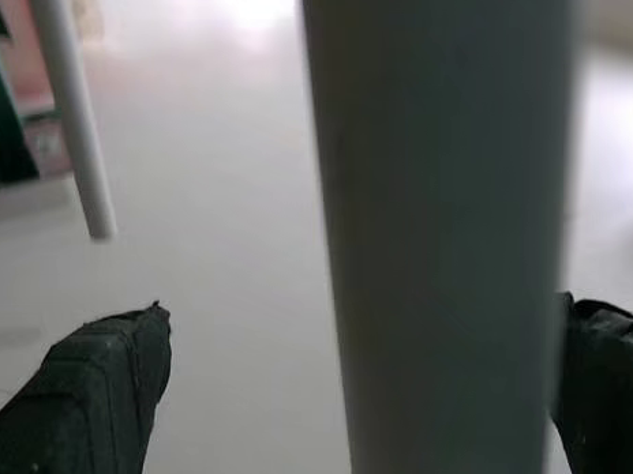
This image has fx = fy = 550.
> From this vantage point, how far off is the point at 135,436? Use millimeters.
83 mm
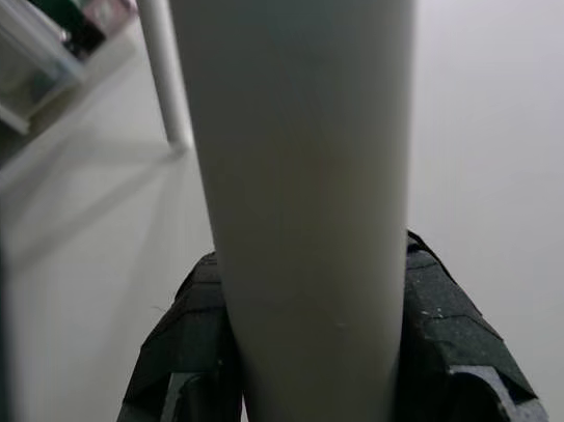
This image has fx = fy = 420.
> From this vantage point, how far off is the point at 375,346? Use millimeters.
61 mm
